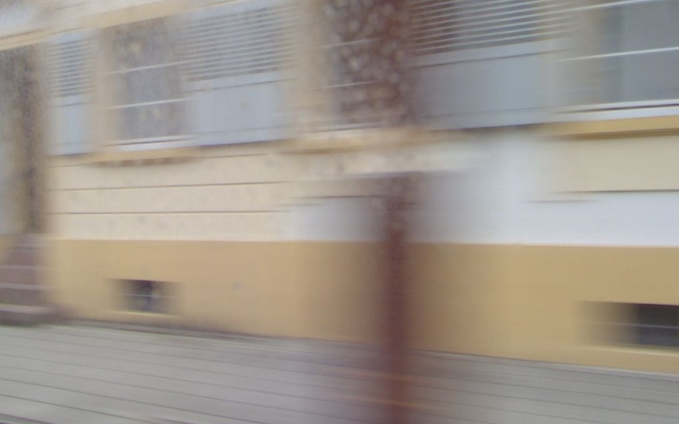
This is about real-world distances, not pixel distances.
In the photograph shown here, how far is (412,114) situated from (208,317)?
4.61 m

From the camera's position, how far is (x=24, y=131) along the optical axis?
361 inches

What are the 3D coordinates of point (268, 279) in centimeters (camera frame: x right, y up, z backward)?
(-70, -64, -684)

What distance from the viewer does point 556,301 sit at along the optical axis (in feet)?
19.9

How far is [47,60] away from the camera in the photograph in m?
7.82

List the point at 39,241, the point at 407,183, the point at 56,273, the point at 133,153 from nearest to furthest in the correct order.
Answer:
the point at 407,183
the point at 133,153
the point at 56,273
the point at 39,241

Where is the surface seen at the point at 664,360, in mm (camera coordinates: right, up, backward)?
(2376, -1076, -5767)

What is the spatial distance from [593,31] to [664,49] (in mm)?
855

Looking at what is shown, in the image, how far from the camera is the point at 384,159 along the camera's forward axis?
9.99 ft

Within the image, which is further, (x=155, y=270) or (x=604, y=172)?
(x=155, y=270)

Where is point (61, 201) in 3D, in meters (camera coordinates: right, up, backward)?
(-3.26, 0.12, -7.87)

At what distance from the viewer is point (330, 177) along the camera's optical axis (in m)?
6.82

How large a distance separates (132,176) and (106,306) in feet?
4.81

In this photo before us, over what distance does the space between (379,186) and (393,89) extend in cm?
40

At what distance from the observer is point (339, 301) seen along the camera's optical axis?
676 centimetres

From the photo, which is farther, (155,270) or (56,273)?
(56,273)

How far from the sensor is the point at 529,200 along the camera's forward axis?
6.18 meters

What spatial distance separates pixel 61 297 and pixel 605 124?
5859 mm

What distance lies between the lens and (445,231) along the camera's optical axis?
310 cm

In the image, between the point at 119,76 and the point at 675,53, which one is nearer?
the point at 675,53

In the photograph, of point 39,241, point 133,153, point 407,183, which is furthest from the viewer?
point 39,241

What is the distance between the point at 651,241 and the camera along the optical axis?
5879 mm

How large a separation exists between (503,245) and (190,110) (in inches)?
129
